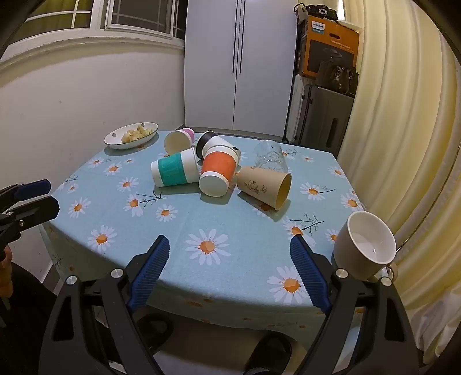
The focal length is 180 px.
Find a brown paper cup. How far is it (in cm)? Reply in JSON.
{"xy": [269, 186], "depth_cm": 29.0}
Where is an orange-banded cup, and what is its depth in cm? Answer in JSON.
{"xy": [221, 159], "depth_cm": 33.6}
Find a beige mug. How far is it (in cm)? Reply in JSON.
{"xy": [365, 247], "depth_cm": 21.5}
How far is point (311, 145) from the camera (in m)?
1.136
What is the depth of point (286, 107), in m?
1.446
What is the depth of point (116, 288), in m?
0.063
